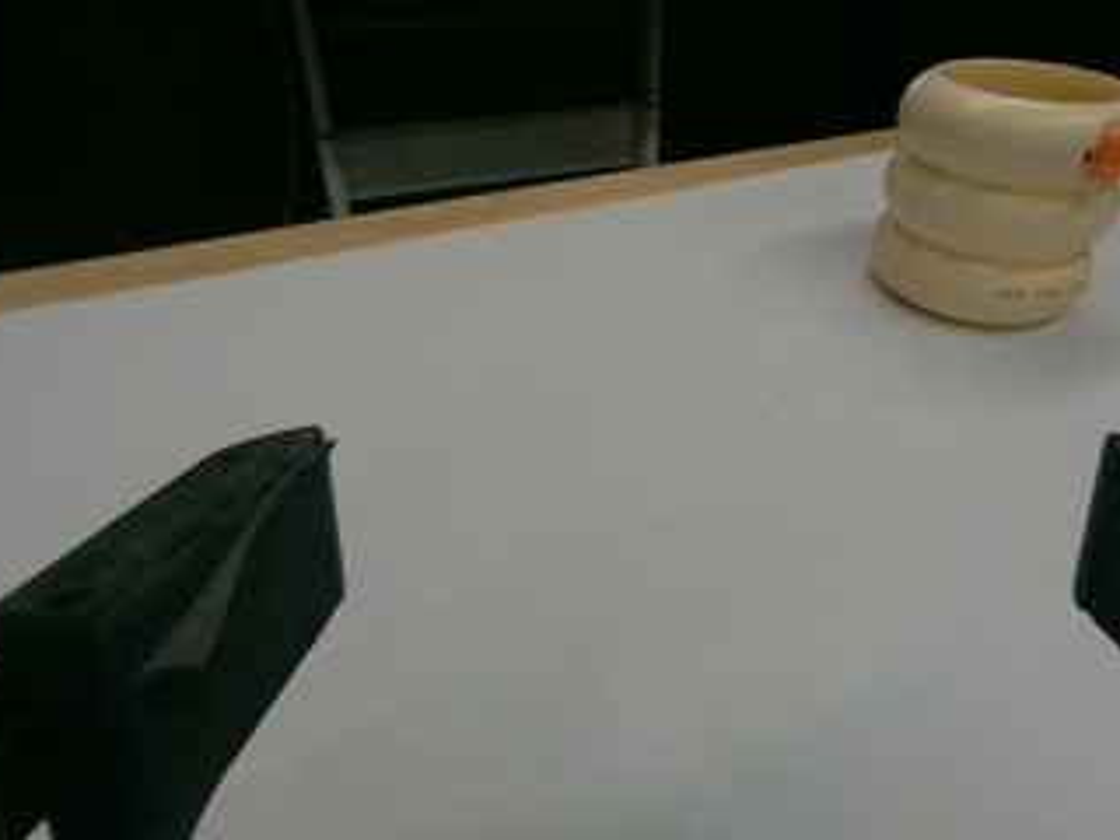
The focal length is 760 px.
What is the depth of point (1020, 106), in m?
0.30
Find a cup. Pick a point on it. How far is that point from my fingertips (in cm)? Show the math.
Where the fingertips would meet: pixel (699, 471), depth ≈ 11.4 cm
Cup: pixel (1027, 131), depth ≈ 29.7 cm
Forward = object depth - fingertip depth = 29.7 - 11.4 = 18.3 cm
Right of the fingertips ≈ 14.5 cm
Down from the fingertips ≈ -12.2 cm
Straight-line distance = √(forward² + right² + down²) = √(18.3² + 14.5² + (-12.2)²) = 26.3 cm
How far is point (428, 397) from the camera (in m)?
0.30
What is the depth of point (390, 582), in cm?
22.0
